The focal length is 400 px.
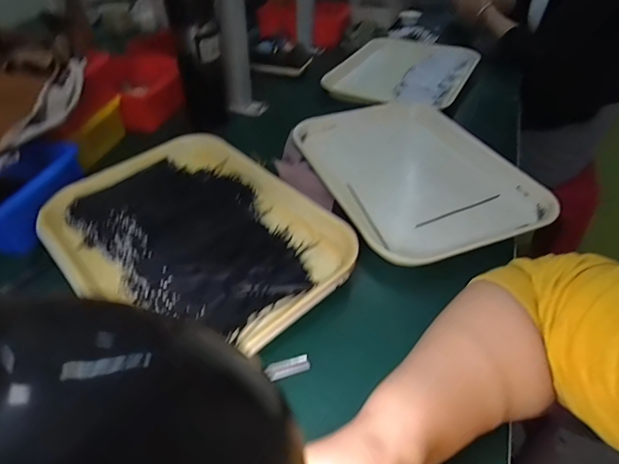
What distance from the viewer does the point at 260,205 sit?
16.88 inches

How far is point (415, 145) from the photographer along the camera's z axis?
0.605 metres

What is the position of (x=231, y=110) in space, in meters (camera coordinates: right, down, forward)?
(-0.126, -0.195, 0.640)

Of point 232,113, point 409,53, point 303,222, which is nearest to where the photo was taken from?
point 303,222

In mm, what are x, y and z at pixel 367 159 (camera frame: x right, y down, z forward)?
(92, -116, 640)

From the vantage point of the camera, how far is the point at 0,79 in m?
0.423

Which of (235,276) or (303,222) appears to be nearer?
(235,276)

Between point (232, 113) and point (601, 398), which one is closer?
point (601, 398)

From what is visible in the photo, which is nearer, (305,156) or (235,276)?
(235,276)

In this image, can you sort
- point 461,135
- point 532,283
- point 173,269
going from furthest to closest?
point 461,135 → point 173,269 → point 532,283

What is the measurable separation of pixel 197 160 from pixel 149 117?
14.6 cm

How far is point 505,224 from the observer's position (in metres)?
0.464

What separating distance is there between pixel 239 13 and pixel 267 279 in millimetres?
434

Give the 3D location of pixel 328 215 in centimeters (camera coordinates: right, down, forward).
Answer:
(2.0, -1.7, 41.7)

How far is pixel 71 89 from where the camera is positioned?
0.444 m

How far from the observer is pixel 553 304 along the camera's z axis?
258mm

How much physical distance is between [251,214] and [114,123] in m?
0.314

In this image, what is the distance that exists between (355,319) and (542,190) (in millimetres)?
268

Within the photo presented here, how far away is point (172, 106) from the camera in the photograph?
22.95 inches

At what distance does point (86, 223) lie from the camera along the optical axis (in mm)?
417

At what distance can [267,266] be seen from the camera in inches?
14.67

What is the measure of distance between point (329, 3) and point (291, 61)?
177mm

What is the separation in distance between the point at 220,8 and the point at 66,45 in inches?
8.70
